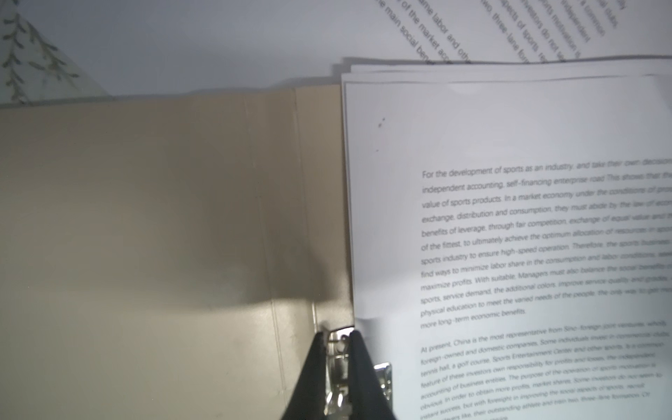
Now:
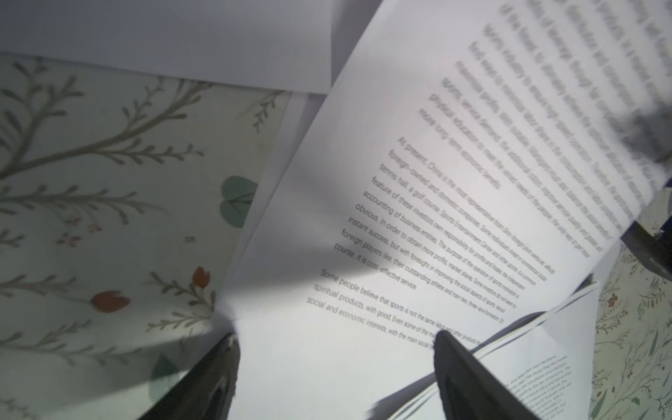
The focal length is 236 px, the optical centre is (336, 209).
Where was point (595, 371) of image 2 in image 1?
out of view
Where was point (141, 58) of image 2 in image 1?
out of view
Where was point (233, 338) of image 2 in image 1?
moved
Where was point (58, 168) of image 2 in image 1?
out of view
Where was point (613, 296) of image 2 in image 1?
out of view
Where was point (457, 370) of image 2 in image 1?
on the gripper
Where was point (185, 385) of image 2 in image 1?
on the gripper
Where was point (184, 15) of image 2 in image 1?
out of view
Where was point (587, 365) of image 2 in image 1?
out of view
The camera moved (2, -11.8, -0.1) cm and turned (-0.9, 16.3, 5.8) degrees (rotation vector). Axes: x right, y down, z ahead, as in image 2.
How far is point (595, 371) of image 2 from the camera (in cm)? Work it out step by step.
In image 1: out of view, so can't triangulate
Depth by eye ~ 22.8 cm
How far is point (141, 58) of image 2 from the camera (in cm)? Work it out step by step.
In image 1: out of view, so can't triangulate
Depth by eye ~ 7.2 cm
